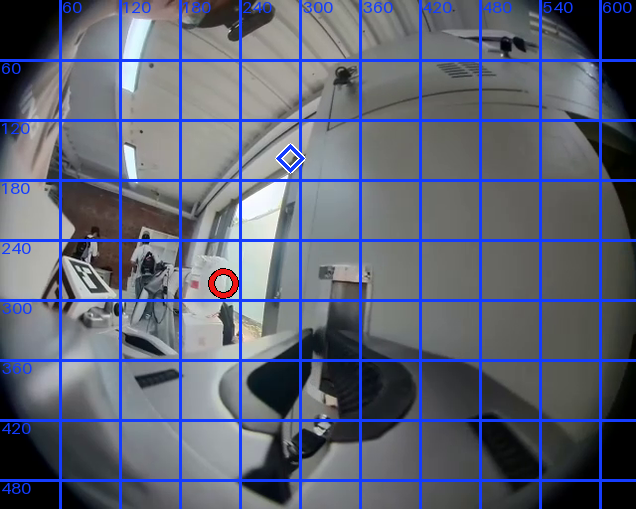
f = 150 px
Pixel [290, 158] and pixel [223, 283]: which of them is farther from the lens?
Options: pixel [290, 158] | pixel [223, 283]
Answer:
pixel [290, 158]
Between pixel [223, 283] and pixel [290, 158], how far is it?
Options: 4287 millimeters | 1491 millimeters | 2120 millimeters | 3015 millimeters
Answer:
1491 millimeters
